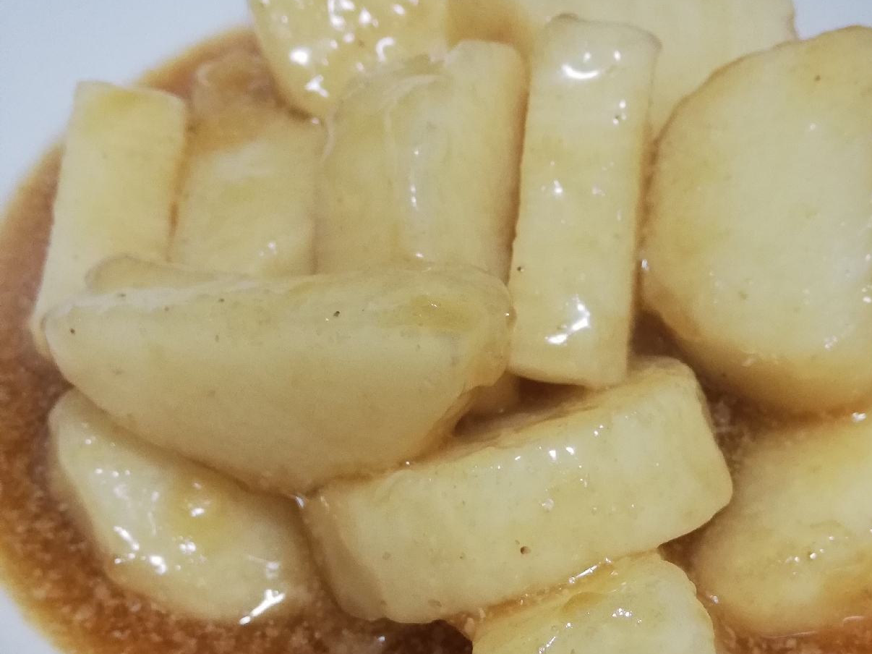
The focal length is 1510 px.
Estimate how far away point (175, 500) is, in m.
0.241
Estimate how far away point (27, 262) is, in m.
0.292
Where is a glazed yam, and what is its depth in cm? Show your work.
Pixel: (289, 366)
Edges: (63, 370), (506, 357)
Size in the image = √((506 - 63)² + (370 - 357)²) = 443 px
Physical size ≈ 6.2 cm
Distance = focal length × physical size / size in the image = 1510 × 6.2 / 443 = 21.1 cm
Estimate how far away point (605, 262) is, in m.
0.232
